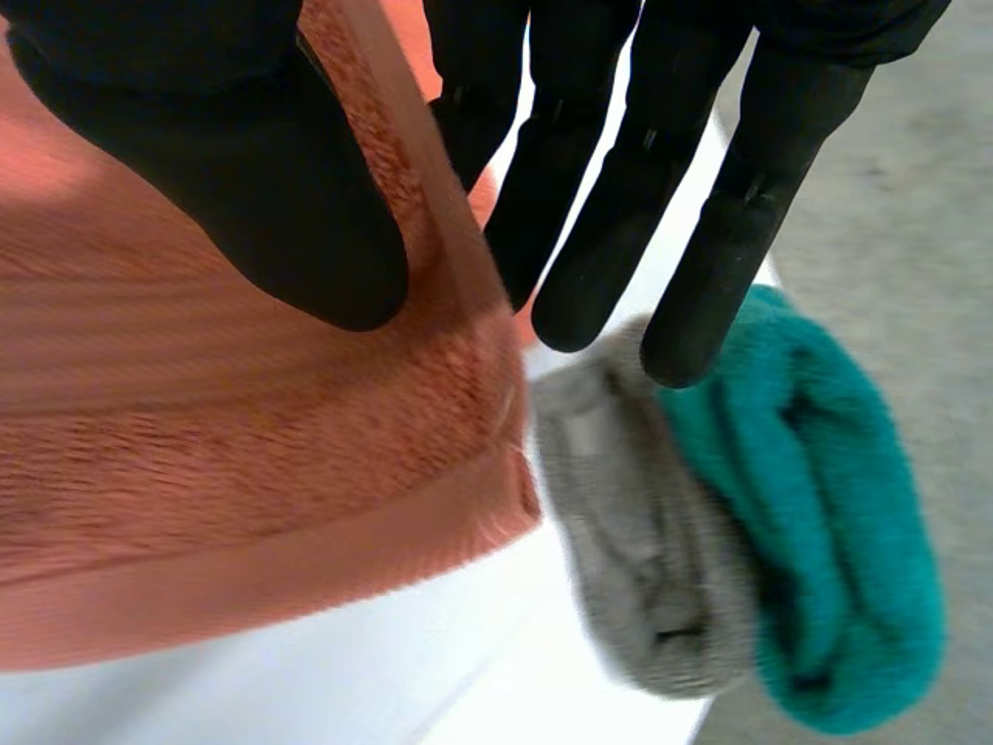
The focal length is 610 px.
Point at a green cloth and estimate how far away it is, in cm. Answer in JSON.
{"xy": [787, 430], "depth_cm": 21.1}
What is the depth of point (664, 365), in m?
0.124
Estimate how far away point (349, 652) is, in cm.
21.0
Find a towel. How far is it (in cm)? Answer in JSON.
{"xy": [667, 582], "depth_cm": 27.3}
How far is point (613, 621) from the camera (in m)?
0.279
